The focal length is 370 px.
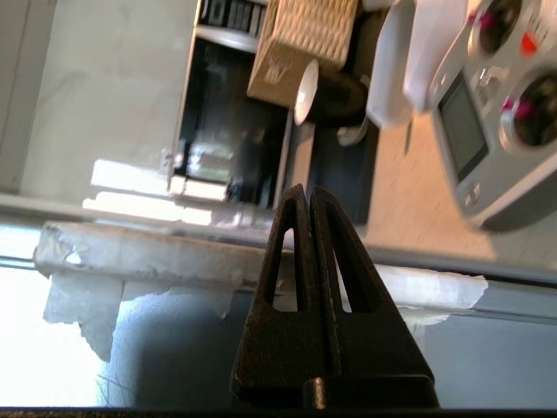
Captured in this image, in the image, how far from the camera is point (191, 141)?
0.974m

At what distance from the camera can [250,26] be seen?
920mm

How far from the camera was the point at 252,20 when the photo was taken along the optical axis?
3.019 ft

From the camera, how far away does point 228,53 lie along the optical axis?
944 millimetres

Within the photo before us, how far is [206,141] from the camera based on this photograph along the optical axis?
98.2cm

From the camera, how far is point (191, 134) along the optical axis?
0.970m

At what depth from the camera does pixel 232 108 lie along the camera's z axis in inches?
38.73

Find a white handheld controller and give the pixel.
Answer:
(519,99)

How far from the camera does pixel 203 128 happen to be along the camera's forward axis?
38.35 inches
